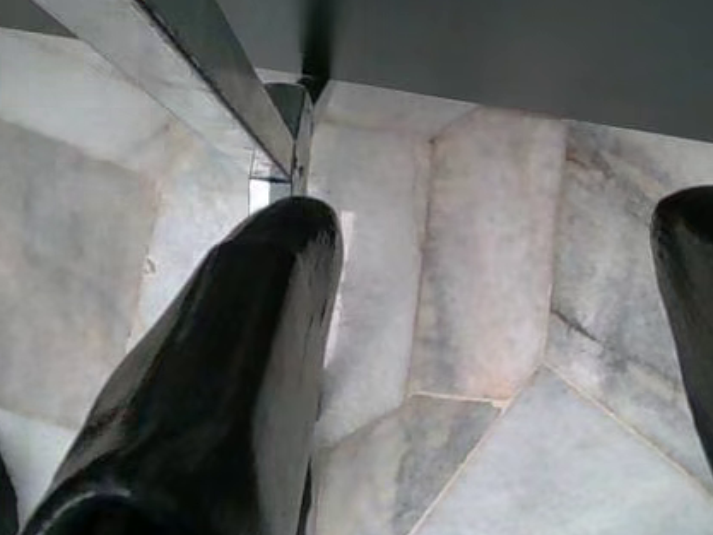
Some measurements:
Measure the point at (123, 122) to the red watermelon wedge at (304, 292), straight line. I don't see any red watermelon wedge in this image.
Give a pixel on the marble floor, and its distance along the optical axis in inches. (517, 486), 26.3 inches
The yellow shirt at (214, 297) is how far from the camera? No yellow shirt in view, so I can't say.
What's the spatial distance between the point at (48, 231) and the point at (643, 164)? 23.2 inches
